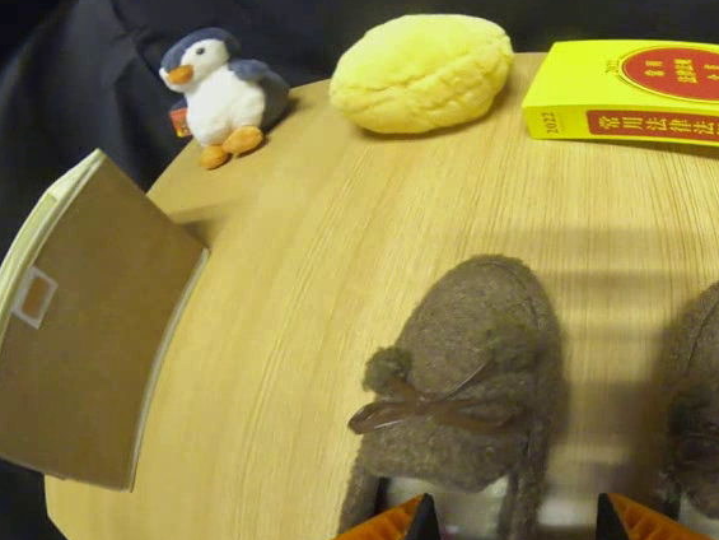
What's the depth to point (400, 459)?
roughly 148 mm
depth of point (410, 284)
roughly 279 mm
How far does the camera sit from point (677, 65)?
roughly 244 mm
Okay, point (415, 261) versus point (292, 275): which one's closer to the camera?
point (415, 261)
what depth is point (392, 220) at
roughly 323 mm
How far does the camera sit from point (317, 149)?
roughly 449 mm
